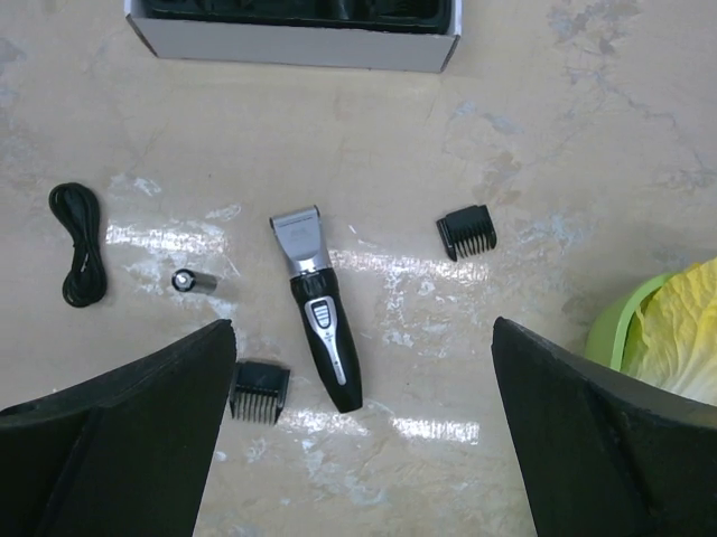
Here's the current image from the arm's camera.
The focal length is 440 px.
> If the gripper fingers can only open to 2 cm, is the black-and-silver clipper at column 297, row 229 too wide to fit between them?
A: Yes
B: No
A
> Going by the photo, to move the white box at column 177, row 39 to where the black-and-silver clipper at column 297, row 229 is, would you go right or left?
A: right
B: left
A
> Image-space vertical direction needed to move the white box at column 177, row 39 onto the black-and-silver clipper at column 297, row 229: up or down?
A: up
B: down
B
